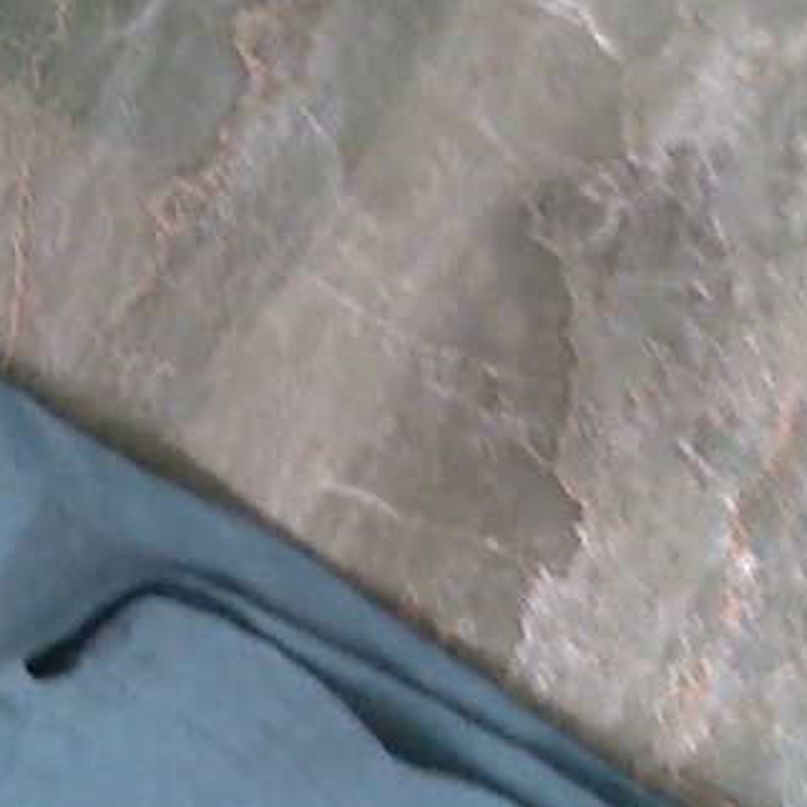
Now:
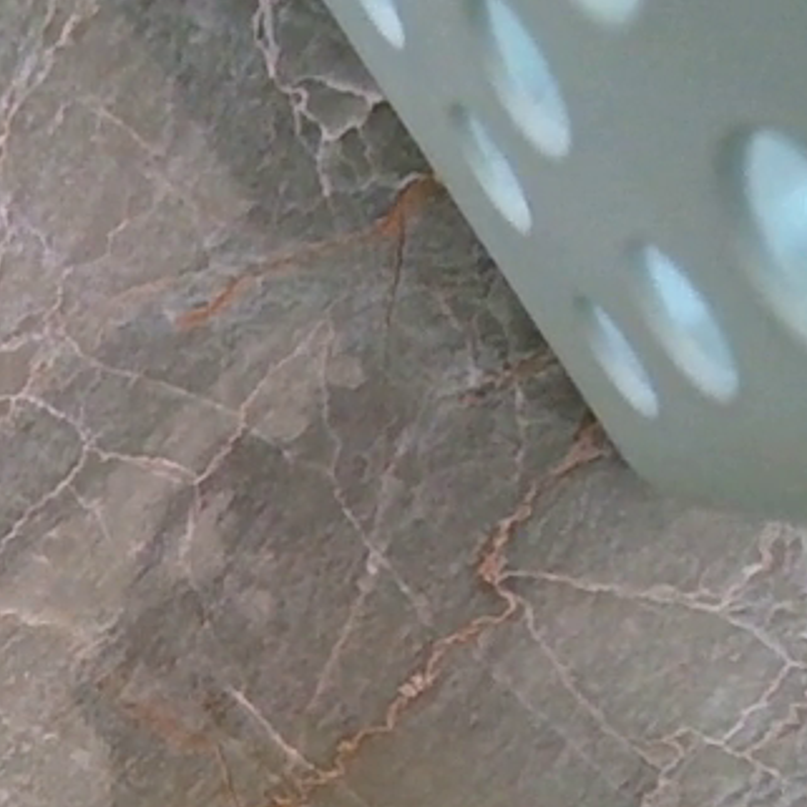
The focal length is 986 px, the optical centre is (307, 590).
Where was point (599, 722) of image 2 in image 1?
out of view
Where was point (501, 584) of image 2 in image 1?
out of view
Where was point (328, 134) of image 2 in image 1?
out of view
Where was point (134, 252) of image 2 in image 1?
out of view
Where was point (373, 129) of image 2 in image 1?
out of view
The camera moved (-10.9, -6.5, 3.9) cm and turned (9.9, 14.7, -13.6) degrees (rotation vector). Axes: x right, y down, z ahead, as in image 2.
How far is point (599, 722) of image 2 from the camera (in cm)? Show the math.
In image 1: out of view, so can't triangulate
Depth by eye ≈ 9.1 cm
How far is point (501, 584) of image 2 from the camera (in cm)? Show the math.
In image 1: out of view, so can't triangulate
Depth by eye ≈ 9.0 cm
